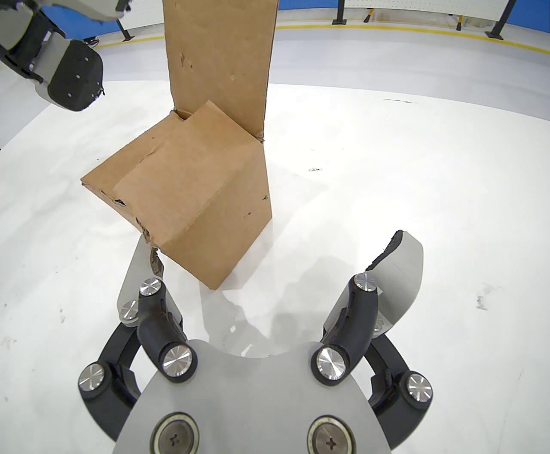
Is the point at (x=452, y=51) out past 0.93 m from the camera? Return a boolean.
True
